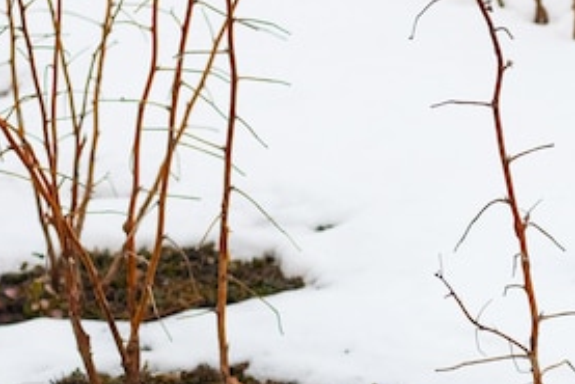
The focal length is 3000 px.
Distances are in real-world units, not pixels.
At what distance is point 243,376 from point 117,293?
3.28 ft

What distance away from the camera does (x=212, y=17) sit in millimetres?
11523

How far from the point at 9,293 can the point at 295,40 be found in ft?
9.28

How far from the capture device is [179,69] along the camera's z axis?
5961mm

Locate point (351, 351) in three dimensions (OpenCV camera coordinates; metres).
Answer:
(0.16, 0.39, 7.26)

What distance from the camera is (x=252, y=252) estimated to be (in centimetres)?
851

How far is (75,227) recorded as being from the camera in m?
7.52

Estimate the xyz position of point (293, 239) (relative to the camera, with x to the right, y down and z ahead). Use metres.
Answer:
(0.02, 0.14, 8.50)

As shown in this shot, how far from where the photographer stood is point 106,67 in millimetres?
10457

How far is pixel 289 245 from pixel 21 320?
2.98 feet

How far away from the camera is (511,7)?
10978mm

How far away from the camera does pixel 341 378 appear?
7069 mm

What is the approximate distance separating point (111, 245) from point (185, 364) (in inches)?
50.9

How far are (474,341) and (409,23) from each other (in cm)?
380

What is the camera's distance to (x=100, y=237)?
28.3 feet

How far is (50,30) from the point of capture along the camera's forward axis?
10.9m

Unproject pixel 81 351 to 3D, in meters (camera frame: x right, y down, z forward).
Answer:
(-0.45, 0.35, 6.54)

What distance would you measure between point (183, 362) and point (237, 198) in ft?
6.01
